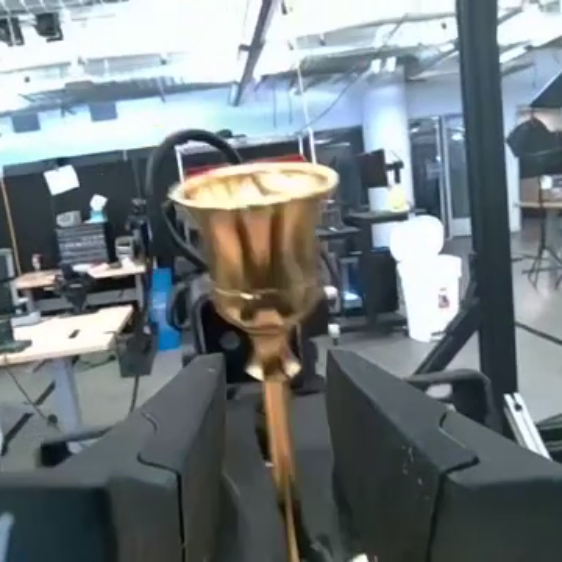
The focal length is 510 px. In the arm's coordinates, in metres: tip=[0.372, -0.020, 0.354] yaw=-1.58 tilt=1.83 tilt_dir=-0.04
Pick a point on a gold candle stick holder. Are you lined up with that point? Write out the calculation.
Gold candle stick holder: pixel (250, 202)
Going straight down, the gripper lands at: (278, 373)
Gap right in the image ≈ -0.002 m
Gap up in the image ≈ -0.002 m
Image right, in the arm's axes = (cos(yaw), sin(yaw)) = (cos(-1.58), sin(-1.58)) = (-0.009, -1.000)
Image up, in the arm's axes = (-sin(yaw), cos(yaw)) = (1.000, -0.009)
Move = gap right × image right + gap up × image up = -0.002 × (-0.009, -1.000) + (-0.002) × (1.000, -0.009) = (-0.002, 0.002) m
Target = tip + move = (0.372, -0.020) + (-0.002, 0.002) = (0.370, -0.018) m
Distance to move = √((-0.002)² + 0.002²) = 0.003 m
Lined up (within 0.02 m)? 0.003 < 0.02, so yes
